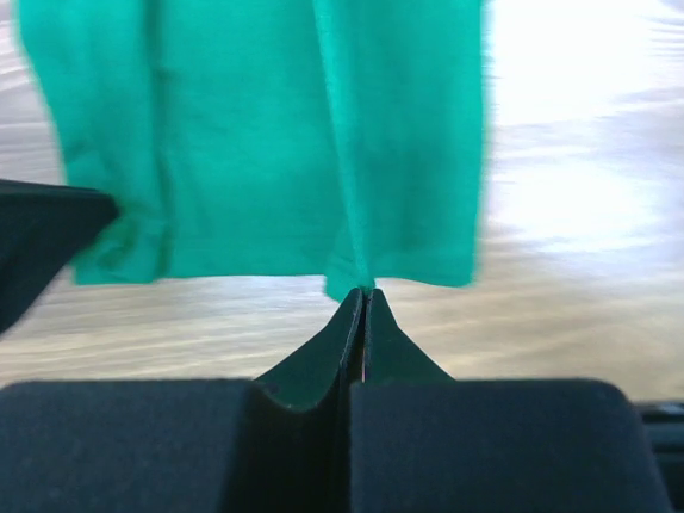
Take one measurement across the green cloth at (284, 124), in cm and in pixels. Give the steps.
True size ~ 20.2 cm
Endpoints: (55, 124), (483, 124)
Apparent size = 483 - 55 = 428 px
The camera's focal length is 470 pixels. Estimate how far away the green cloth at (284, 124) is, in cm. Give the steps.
Depth = focal length * true size / apparent size = 470 * 20.2 / 428 = 22.2 cm
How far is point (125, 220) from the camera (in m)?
0.231
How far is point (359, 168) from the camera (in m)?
0.216
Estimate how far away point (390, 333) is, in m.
0.107
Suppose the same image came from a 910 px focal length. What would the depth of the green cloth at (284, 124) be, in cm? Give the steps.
Depth = focal length * true size / apparent size = 910 * 20.2 / 428 = 42.9 cm
